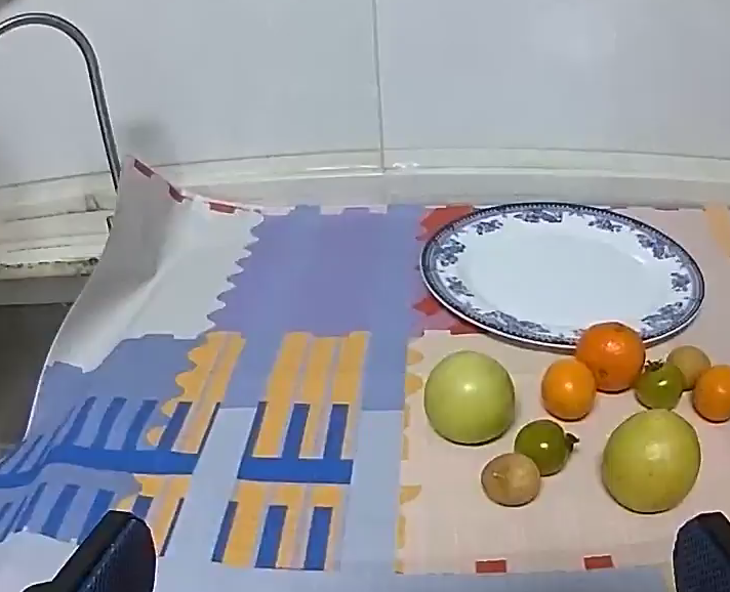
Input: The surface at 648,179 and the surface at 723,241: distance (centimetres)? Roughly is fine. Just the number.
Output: 9
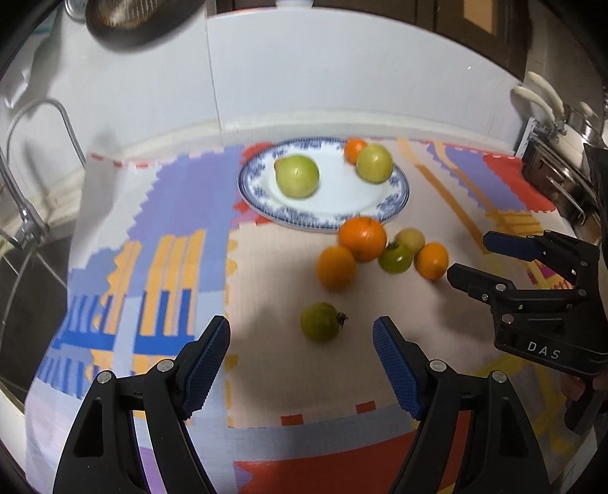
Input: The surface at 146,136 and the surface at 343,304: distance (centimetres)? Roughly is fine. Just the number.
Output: 42
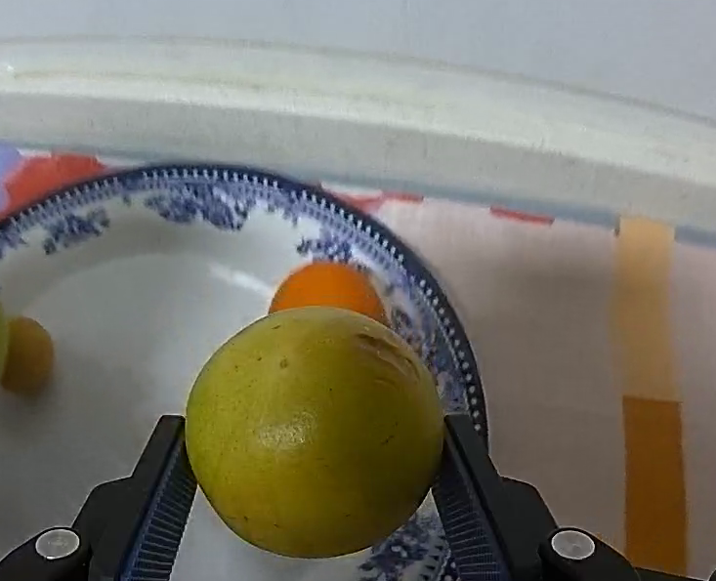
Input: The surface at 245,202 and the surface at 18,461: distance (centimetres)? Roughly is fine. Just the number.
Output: 13
